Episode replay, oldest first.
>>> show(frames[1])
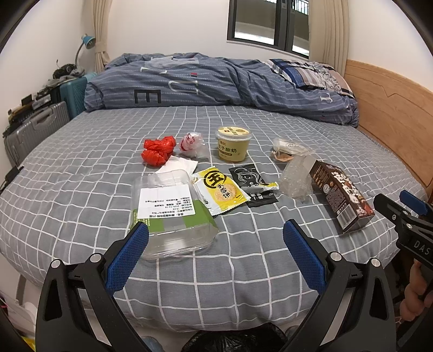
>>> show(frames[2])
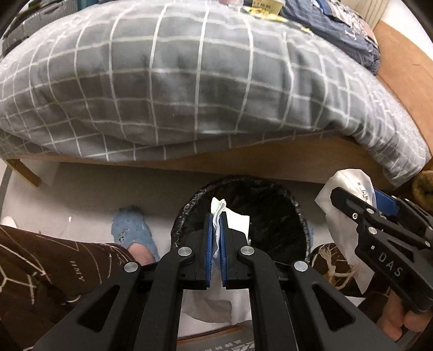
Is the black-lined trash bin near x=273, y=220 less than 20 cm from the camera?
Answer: No
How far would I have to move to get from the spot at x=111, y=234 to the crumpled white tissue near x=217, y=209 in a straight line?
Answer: Approximately 49.6 cm
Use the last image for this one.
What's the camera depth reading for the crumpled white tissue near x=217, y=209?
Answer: Approximately 12.6 cm
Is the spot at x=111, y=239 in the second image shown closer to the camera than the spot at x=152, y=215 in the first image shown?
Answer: No
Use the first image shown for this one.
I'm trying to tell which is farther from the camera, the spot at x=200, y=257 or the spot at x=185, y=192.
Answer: The spot at x=185, y=192
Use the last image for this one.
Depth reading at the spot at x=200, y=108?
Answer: Approximately 16.9 cm
